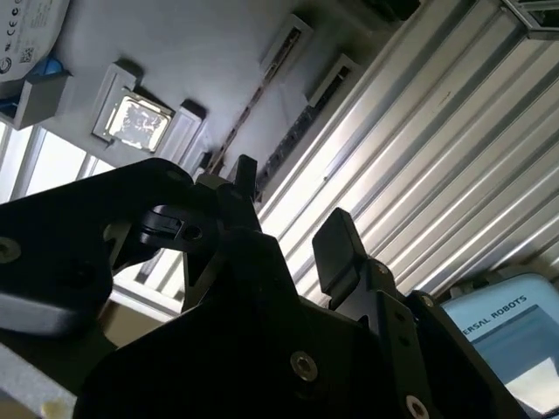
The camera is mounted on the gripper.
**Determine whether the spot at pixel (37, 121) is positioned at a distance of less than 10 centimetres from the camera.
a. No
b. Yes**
a

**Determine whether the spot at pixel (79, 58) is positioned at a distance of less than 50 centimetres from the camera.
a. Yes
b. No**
a

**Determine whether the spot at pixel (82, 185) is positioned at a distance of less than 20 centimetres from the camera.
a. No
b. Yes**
b

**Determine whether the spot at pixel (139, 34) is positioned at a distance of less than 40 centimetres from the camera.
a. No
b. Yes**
b

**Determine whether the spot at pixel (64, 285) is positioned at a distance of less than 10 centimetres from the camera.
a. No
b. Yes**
b

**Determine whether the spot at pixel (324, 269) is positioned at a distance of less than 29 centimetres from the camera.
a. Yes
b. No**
a

